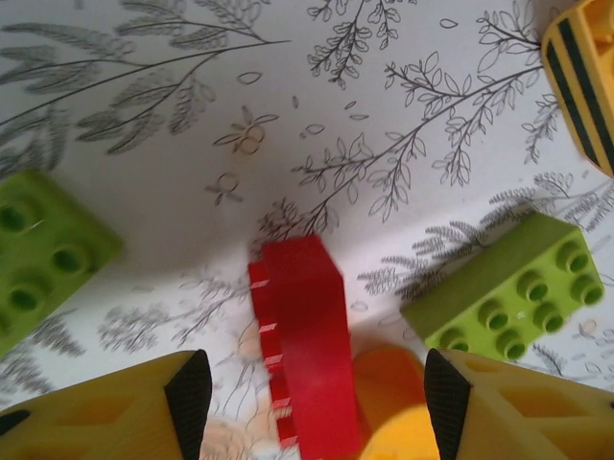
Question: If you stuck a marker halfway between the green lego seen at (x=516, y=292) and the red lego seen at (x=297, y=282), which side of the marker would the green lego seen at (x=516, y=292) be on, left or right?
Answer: Right

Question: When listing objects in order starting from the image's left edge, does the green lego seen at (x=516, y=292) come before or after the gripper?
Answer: After

